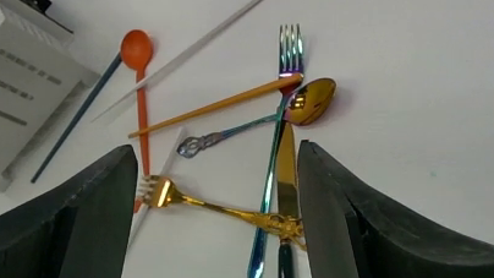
1. How far do the fingertips need to slide left or right to match up with the gold spoon at pixel x=308, y=103?
Right 0.064 m.
2. Which side of the fingers is the orange spoon at pixel x=137, y=50 on, and how far over?
Left 0.096 m.
3. In this image, how far are the gripper's fingertips from the white stick at pixel x=224, y=26?
0.348 m.
4. What distance along the pointing axis separates the jaws from the gold fork at pixel x=159, y=191?
0.120 m.
5. Going 0.2 m along the direction the fingers point: short of the orange spoon at pixel x=137, y=50 still? Reply YES or NO.
YES.
6. how far is the gold fork at pixel x=159, y=191 off the gripper centerline, left or right?
Left 0.058 m.
